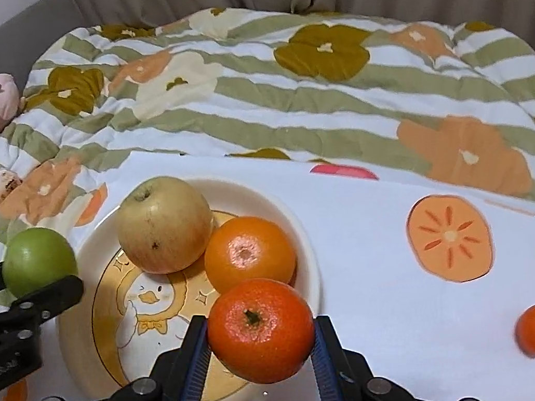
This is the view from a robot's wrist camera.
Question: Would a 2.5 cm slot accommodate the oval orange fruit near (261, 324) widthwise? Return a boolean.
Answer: false

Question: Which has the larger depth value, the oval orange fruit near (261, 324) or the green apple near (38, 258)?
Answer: the green apple

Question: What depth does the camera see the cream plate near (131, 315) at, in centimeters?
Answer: ~23.0 cm

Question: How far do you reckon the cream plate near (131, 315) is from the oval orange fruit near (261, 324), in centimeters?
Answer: ~16.6 cm

